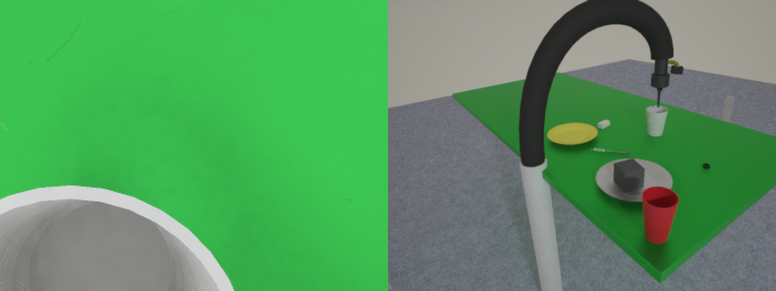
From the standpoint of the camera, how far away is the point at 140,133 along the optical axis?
0.240m

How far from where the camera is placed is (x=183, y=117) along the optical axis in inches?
9.49

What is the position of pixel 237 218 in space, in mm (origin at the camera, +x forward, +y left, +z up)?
(243, -17, -28)

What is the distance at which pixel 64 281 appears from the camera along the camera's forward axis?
0.774ft

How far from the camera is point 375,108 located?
0.246 metres

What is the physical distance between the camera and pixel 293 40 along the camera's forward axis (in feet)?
0.797

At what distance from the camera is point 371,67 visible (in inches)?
9.65

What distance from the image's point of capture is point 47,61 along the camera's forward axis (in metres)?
0.237

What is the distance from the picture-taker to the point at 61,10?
0.778ft

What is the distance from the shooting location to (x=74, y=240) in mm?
236
